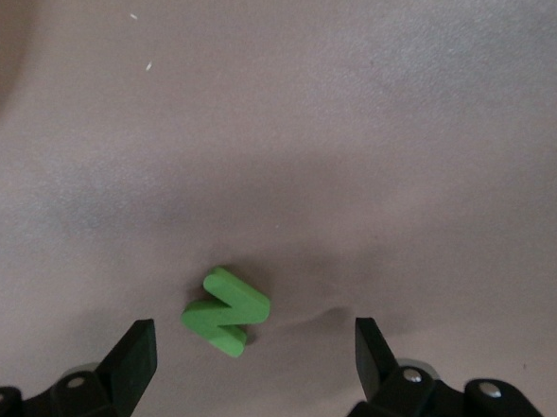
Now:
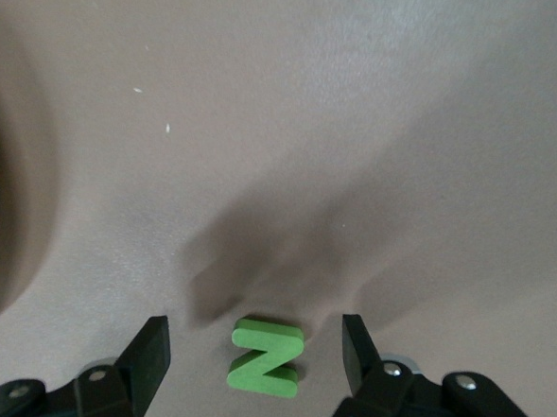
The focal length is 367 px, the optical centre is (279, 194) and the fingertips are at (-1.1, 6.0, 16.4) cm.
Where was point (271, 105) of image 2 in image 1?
[256, 87]
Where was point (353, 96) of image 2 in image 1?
[334, 112]
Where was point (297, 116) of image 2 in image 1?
[275, 108]
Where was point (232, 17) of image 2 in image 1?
out of view
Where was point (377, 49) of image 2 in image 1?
[374, 78]
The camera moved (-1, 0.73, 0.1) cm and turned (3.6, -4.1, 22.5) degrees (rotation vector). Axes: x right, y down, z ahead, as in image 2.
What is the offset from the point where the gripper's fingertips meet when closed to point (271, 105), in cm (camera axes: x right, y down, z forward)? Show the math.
Same point in image 1: (256, 87)
Lens distortion: small
With the camera's turn undone = (256, 87) rotated by (-3.6, 4.1, -22.5) degrees = (248, 123)
Disparity in x = 248 − 271 = -23 px
Pixels from centre = 248 − 279 = -31 px
Depth = (focal length × move right − pixels from centre × move ahead) / disparity = (367 × (-1) − (-31) × 0.1) / (-23) = (-367 − (-3.1)) / (-23) = -363.9 / (-23) = 15.8 cm
Right of the camera = (x − centre x) × depth / focal length = (271 − 279) × 15.8 / 367 = -0.3 cm
Down from the camera = (y − centre y) × depth / focal length = (105 − 194) × 15.8 / 367 = -3.8 cm
From the fingertips = (right, down, depth) − fingertips = (-0.3, -3.8, 15.8) − (-1.1, 6.0, 16.4) = (0.8, -9.8, -0.6) cm
Would closing now pinch that exact spot? no
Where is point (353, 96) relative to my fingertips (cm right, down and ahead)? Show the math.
Same point in image 1: (334, 112)
Lens distortion: small
With the camera's turn undone = (334, 112) rotated by (-3.6, 4.1, -22.5) degrees = (328, 115)
Disparity in x = 328 − 353 = -25 px
Pixels from centre = 328 − 279 = 49 px
Depth = (focal length × move right − pixels from centre × move ahead) / disparity = (367 × (-1) − 49 × 0.1) / (-25) = (-367 − 4.9) / (-25) = -371.9 / (-25) = 14.9 cm
Right of the camera = (x − centre x) × depth / focal length = (353 − 279) × 14.9 / 367 = 3.0 cm
Down from the camera = (y − centre y) × depth / focal length = (96 − 194) × 14.9 / 367 = -4.0 cm
From the fingertips = (right, down, depth) − fingertips = (3.0, -4.0, 14.9) − (-1.1, 6.0, 16.4) = (4.1, -10.0, -1.5) cm
Would closing now pinch that exact spot? no
